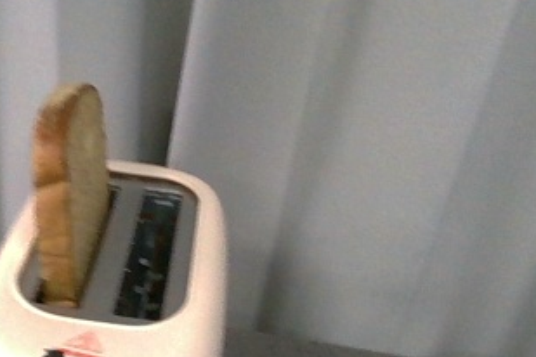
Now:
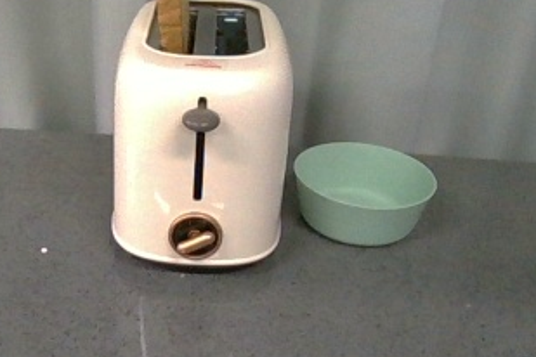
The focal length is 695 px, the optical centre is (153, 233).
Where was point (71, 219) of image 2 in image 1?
out of view
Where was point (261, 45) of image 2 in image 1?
[180, 294]
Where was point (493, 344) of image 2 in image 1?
out of view
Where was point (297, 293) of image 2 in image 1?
out of view
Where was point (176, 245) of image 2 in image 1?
out of view
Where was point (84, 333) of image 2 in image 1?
out of view
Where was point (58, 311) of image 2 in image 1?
out of view
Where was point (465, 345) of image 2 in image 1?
out of view
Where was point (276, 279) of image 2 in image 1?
out of view
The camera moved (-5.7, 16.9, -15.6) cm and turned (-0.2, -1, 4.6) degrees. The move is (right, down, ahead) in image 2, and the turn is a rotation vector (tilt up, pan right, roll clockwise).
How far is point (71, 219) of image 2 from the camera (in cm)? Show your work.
Match in image 1: out of view, so can't triangulate
Depth ≈ 61.9 cm
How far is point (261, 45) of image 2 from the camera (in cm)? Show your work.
Match in image 1: (180, 294)
Lens distortion: small
With the camera's turn undone = (180, 294) rotated by (0.2, 1, -4.6) degrees = (197, 289)
Shift in y = 289 − 45 = 244 px
Pixels from centre = 289 − 233 = 56 px
Depth = (focal length × move down − pixels from centre × move ahead) / shift = (695 × 16.9 − 56 × (-15.6)) / 244 = (11745.5 − (-873.6)) / 244 = 12619.1 / 244 = 51.7 cm
